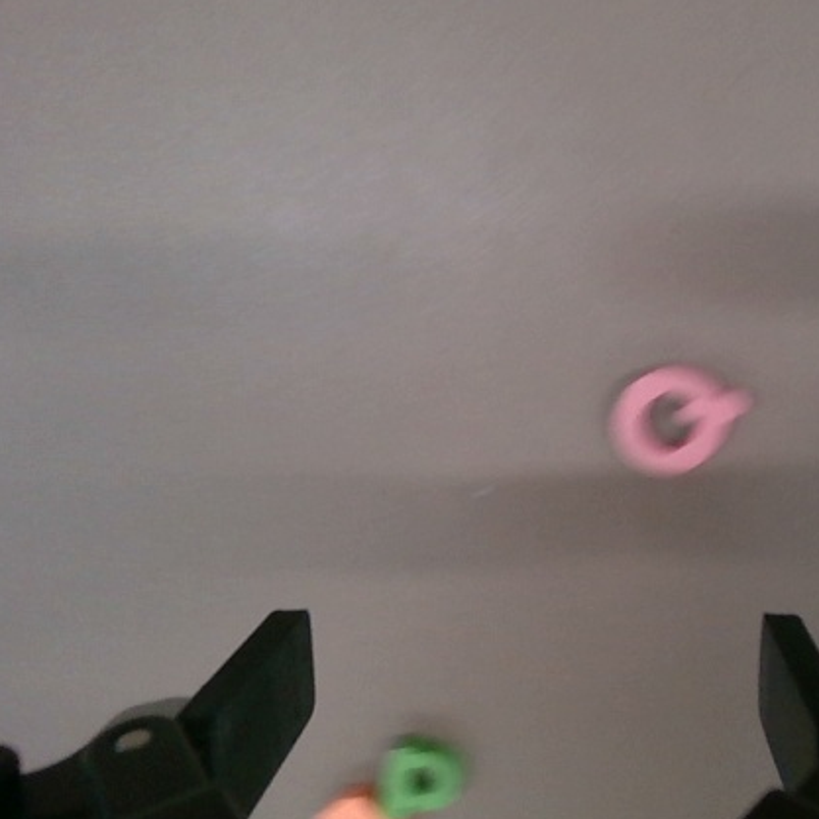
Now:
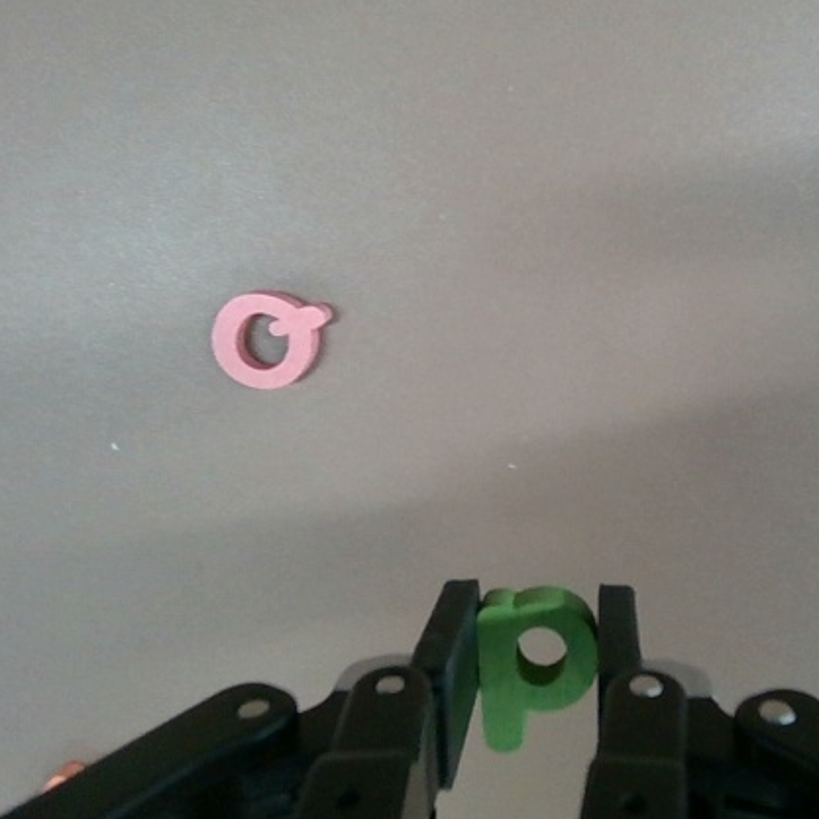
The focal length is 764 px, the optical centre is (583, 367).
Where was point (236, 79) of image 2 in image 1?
[706, 142]
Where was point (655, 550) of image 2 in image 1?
out of view
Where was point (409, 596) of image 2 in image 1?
[741, 707]
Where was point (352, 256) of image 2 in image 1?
[780, 347]
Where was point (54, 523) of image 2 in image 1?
[404, 553]
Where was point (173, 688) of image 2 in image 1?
[476, 740]
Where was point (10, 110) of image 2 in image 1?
[470, 140]
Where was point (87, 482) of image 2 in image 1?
[446, 521]
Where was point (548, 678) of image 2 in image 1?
moved
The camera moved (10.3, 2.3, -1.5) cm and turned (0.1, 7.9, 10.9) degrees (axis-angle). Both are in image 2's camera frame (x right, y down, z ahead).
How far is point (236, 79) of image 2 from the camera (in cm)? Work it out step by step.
Same point in image 1: (706, 142)
Lens distortion: small
With the camera's turn undone = (706, 142) rotated by (-0.1, -7.9, -10.9) degrees = (556, 136)
Shift in x = 556 − 236 = 320 px
Pixels from centre = 556 − 583 = -27 px
Depth = (focal length × move right − pixels from centre × move ahead) / shift = (764 × 10.3 − (-27) × (-1.5)) / 320 = (7869.2 − 40.5) / 320 = 7828.7 / 320 = 24.5 cm
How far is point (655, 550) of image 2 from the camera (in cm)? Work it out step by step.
Same point in image 1: out of view, so can't triangulate
Depth by eye ≈ 28.3 cm
